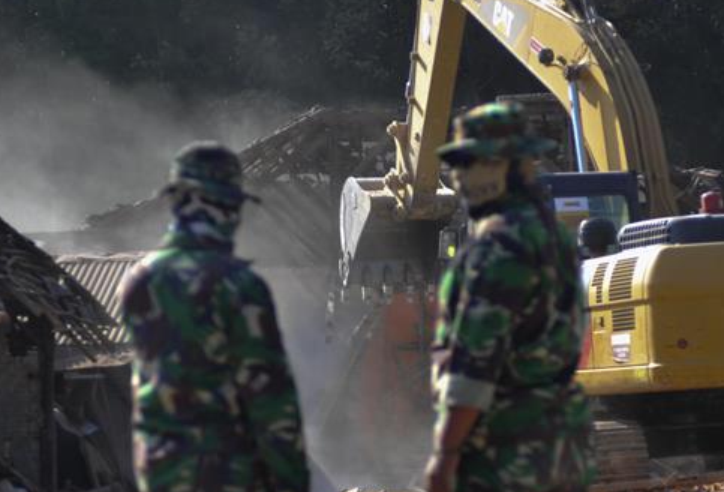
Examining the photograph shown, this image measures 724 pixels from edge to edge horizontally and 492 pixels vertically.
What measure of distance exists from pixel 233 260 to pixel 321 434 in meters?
15.2

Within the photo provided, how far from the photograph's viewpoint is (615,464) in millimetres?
12296

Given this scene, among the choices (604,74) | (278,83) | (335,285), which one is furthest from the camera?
(278,83)

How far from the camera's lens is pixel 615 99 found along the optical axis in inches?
559

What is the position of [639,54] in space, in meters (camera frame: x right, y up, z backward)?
(5.55, 3.82, -34.10)

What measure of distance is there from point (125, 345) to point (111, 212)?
10.7 meters

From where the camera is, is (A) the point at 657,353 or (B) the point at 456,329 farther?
(A) the point at 657,353

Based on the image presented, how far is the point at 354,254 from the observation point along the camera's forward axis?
66.9ft

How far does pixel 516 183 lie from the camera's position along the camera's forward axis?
5549 mm

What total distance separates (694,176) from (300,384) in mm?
6096

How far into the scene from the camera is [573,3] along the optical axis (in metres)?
15.0

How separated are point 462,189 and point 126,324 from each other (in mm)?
1196

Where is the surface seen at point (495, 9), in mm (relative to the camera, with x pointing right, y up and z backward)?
(1290, 2283, -16487)

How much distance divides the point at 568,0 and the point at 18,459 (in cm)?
650

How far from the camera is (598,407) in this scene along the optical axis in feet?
44.2

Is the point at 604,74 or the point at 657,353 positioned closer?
the point at 657,353

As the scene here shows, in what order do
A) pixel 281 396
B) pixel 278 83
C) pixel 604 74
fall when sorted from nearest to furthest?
pixel 281 396 → pixel 604 74 → pixel 278 83

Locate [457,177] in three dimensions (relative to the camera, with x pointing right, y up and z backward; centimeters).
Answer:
(32, 23, -566)

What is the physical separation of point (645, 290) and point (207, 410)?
270 inches

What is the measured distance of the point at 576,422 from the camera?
18.0 ft

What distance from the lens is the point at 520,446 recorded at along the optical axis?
17.3 feet

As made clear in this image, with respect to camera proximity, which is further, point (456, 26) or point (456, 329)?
point (456, 26)

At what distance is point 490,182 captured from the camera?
5528 mm
